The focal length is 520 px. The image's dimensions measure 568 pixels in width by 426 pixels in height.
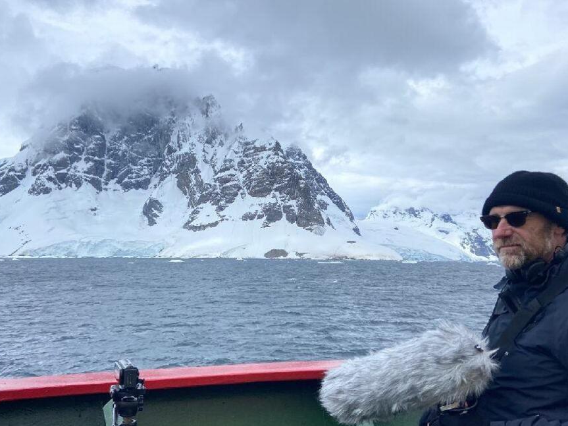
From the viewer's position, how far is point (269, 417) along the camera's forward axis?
3946mm

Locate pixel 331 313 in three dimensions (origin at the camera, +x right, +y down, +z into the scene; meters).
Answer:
(3.17, 6.71, 35.06)

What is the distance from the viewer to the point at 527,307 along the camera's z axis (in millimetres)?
2394

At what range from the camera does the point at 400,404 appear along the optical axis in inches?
95.1

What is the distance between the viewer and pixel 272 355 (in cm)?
2157

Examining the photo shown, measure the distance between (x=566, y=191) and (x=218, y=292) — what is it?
48.3m

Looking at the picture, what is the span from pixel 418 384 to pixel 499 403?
1.31 feet

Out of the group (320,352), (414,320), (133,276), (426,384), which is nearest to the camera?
(426,384)

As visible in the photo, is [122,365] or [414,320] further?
[414,320]

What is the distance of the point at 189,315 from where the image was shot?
32683mm

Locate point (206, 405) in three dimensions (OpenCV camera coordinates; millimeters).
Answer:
(-562, 1403, 3799)

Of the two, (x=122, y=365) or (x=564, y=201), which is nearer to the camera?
(x=564, y=201)

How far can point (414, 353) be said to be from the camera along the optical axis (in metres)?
2.47

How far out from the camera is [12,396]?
328cm

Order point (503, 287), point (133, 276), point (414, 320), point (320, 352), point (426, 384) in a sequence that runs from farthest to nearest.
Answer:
point (133, 276)
point (414, 320)
point (320, 352)
point (503, 287)
point (426, 384)

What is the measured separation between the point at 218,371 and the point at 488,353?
2067 mm

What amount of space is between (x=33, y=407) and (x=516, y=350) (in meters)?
2.99

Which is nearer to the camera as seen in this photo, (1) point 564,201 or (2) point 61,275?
(1) point 564,201

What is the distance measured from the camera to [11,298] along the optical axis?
42.4 metres

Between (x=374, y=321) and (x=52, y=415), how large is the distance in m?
29.2

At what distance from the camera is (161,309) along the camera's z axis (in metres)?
35.3

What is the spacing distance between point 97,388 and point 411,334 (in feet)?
82.4

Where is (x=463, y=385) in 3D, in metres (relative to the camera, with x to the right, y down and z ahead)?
(0.81, 0.78, 2.37)
